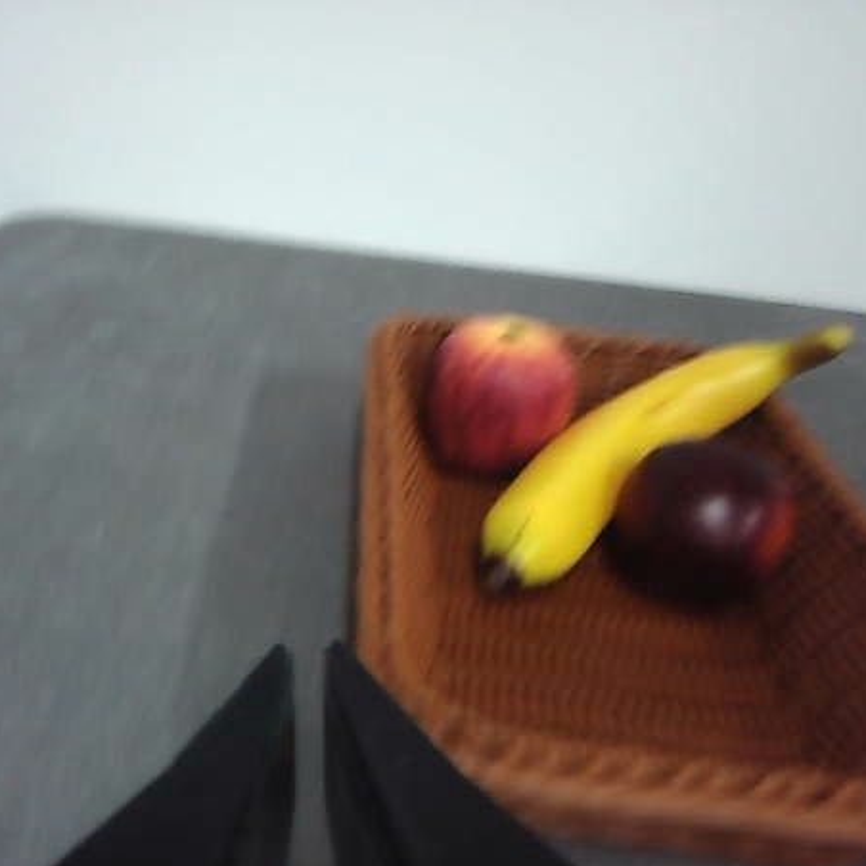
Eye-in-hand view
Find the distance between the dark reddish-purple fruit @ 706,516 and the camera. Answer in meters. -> 0.326 meters.
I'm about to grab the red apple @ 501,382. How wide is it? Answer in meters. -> 0.067 meters.
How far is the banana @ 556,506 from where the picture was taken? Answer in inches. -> 13.6 inches.
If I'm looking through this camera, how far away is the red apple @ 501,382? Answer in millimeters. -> 383 millimeters.
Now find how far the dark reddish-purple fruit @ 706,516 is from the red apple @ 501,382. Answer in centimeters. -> 10.2 centimeters.
